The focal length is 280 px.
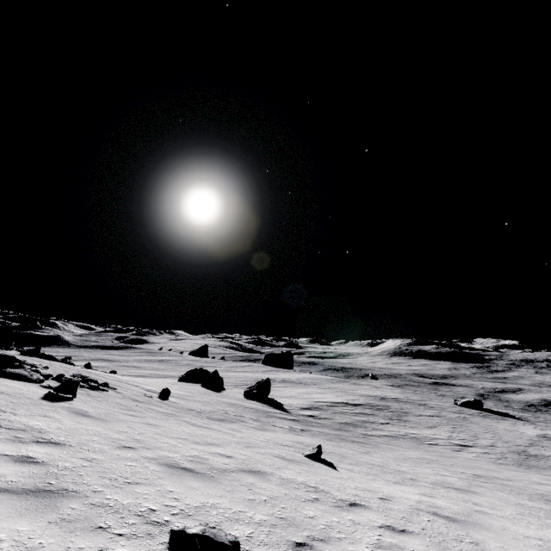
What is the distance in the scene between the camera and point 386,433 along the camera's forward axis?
1884cm

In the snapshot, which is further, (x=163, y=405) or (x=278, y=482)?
(x=163, y=405)

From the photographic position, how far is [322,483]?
671 cm

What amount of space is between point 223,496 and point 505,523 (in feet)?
23.4

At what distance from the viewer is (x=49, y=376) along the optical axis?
38.3 ft

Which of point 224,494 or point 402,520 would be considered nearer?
point 224,494

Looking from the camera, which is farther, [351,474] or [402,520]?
[351,474]

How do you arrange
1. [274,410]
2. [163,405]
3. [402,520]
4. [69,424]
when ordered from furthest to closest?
[274,410], [163,405], [69,424], [402,520]

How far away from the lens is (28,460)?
156 inches

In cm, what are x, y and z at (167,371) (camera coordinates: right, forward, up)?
(-2439, 6219, -2167)

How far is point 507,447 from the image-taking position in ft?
59.9

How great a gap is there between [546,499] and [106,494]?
14128 millimetres

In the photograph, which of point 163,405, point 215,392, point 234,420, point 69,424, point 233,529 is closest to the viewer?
point 233,529

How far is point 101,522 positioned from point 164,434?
17.4 ft

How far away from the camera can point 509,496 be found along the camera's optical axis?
369 inches

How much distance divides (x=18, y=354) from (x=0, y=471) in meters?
19.4

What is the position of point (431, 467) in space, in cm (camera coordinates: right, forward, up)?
(684, 1206, -839)

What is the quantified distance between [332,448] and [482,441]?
1428cm

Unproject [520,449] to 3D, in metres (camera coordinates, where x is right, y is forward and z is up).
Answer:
(15.95, 17.94, -11.35)

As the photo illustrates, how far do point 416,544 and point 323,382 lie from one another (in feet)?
158

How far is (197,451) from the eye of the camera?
22.3 ft

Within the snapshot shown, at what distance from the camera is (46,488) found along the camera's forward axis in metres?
3.31

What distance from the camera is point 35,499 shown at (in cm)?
302
